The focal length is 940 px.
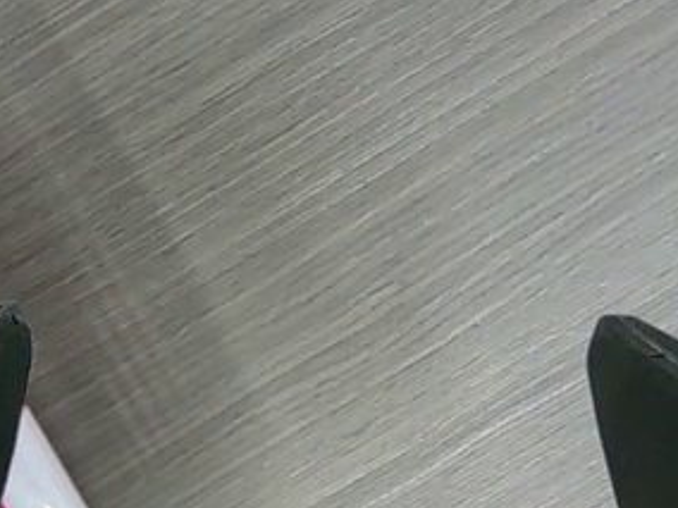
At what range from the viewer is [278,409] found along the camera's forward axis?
0.334 m

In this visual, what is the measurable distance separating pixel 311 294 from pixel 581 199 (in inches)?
3.94

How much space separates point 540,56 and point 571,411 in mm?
125

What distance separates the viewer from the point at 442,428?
0.333 m

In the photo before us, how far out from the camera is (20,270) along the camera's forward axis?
33.1 centimetres

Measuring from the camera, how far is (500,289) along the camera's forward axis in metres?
0.330

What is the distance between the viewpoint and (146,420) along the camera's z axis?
0.334m

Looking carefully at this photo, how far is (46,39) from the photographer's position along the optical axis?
32.6 centimetres

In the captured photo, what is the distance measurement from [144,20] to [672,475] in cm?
25.9

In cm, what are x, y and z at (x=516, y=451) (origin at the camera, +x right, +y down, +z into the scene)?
(6.3, 7.0, 33.3)

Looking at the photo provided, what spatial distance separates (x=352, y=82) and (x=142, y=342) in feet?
0.386

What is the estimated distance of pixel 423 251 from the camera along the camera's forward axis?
0.329m

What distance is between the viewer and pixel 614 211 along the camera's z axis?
32.7 centimetres

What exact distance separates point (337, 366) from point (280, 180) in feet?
0.224

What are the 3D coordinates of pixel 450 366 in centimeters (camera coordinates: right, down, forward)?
(3.9, 3.9, 33.2)

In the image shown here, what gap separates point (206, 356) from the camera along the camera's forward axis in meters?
0.333

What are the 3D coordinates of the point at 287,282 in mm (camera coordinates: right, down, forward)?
(-18, 10, 330)

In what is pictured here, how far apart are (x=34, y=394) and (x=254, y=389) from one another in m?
0.078
